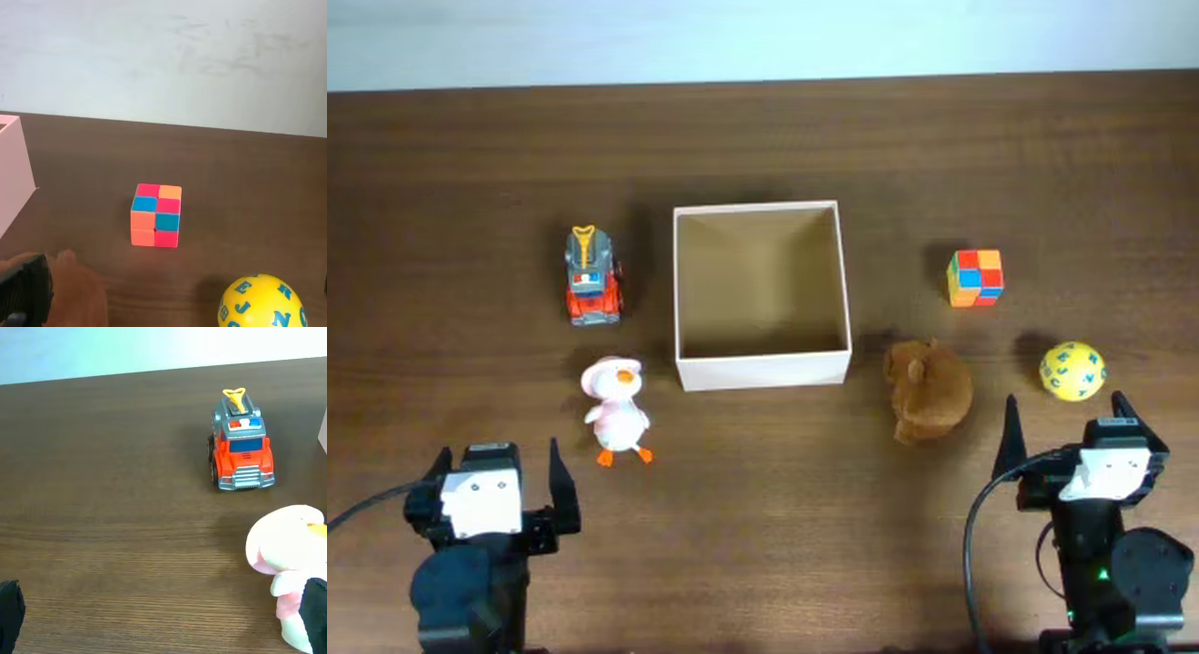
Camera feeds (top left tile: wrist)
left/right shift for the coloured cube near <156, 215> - left: 38 mm
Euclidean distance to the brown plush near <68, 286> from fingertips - 228 mm
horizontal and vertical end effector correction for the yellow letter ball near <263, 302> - right: 49 mm, down: 105 mm
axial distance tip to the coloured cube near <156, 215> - 182 mm
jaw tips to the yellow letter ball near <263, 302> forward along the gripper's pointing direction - 75 mm
